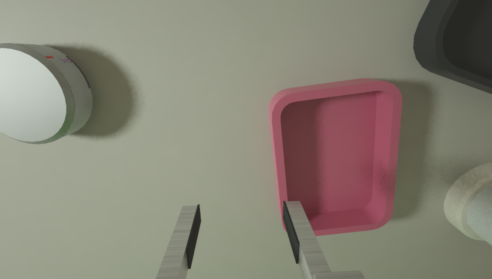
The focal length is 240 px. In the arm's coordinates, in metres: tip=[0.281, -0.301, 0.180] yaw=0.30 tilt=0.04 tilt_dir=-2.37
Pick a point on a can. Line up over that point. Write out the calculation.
Can: pixel (41, 93)
Going straight down, the gripper lands at: (243, 147)
Offset right in the picture ≈ -0.164 m
Offset up in the picture ≈ 0.065 m
Picture right, in the arm's axes = (cos(yaw), sin(yaw)) = (cos(0.30), sin(0.30)) = (0.955, 0.296)
Picture up, in the arm's axes = (-sin(yaw), cos(yaw)) = (-0.296, 0.955)
Move = offset right × picture right + offset up × picture up = -0.164 × (0.955, 0.296) + 0.065 × (-0.296, 0.955) = (-0.176, 0.014) m
Goal = tip + move = (0.281, -0.301) + (-0.176, 0.014) = (0.105, -0.287) m
Length of the move = √((-0.176)² + 0.014²) = 0.177 m
Lined up before moving (within 0.02 m)? 0.177 ≥ 0.02, so no
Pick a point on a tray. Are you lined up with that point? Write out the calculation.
Tray: pixel (337, 152)
Going straight down, the gripper lands at: (243, 147)
Offset right in the picture ≈ 0.099 m
Offset up in the picture ≈ -0.006 m
Picture right, in the arm's axes = (cos(yaw), sin(yaw)) = (cos(0.30), sin(0.30)) = (0.955, 0.296)
Picture up, in the arm's axes = (-sin(yaw), cos(yaw)) = (-0.296, 0.955)
Move = offset right × picture right + offset up × picture up = 0.099 × (0.955, 0.296) + (-0.006) × (-0.296, 0.955) = (0.096, 0.024) m
Goal = tip + move = (0.281, -0.301) + (0.096, 0.024) = (0.377, -0.277) m
Length of the move = √(0.096² + 0.024²) = 0.099 m
Lined up (within 0.02 m)? 0.099 ≥ 0.02, so no
